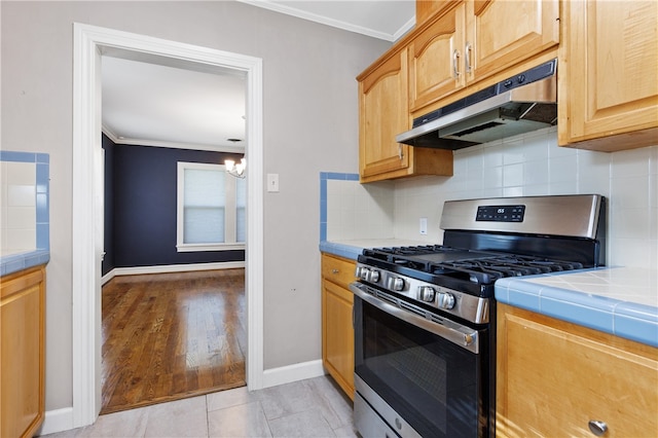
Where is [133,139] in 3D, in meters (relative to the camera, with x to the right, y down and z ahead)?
(-3.38, -1.37, 5.54)

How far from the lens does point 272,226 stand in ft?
6.81

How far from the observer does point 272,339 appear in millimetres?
2068

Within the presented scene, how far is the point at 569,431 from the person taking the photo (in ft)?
2.42

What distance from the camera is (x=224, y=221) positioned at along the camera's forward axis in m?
6.28

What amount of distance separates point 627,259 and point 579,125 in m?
0.52

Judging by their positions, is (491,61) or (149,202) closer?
(491,61)

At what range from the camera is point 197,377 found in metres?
2.13

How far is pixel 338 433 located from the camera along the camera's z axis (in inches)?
62.8

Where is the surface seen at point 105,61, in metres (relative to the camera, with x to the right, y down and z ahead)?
(-1.92, -1.35, 2.75)

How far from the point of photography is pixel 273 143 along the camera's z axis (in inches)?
81.5

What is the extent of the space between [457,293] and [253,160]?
1473 millimetres

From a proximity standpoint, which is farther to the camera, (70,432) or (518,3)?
(70,432)

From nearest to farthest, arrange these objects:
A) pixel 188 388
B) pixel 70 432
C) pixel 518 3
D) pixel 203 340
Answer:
pixel 518 3 → pixel 70 432 → pixel 188 388 → pixel 203 340

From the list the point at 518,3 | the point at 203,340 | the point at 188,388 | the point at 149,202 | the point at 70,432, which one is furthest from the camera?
the point at 149,202

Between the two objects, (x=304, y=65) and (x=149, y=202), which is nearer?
(x=304, y=65)

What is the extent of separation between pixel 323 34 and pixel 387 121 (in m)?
0.82

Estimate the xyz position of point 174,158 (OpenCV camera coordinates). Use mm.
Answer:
(-2821, -1097, 5859)

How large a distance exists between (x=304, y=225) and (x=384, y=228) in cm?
62

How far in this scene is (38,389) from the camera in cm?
152

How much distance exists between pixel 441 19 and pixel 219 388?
7.84ft

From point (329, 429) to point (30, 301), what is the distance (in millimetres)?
1526

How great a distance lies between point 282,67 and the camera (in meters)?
2.10
